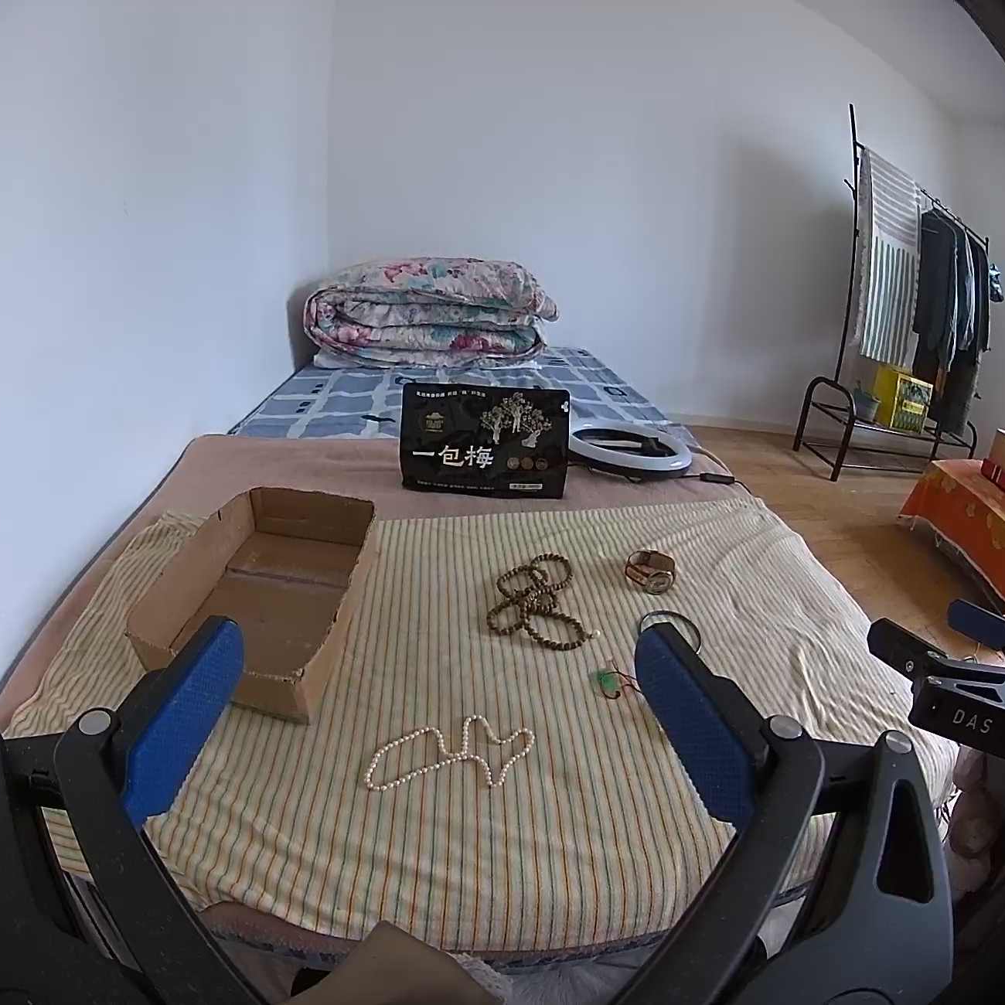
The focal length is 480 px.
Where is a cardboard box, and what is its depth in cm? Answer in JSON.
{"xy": [264, 596], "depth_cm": 45.7}
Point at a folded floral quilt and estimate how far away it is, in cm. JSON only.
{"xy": [430, 314], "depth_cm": 133.1}
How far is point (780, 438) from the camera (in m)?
1.884
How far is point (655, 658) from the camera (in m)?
0.096
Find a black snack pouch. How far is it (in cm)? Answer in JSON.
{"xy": [485, 451], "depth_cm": 66.0}
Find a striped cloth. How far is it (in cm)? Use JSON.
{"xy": [511, 851], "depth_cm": 24.3}
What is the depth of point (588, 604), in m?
0.463
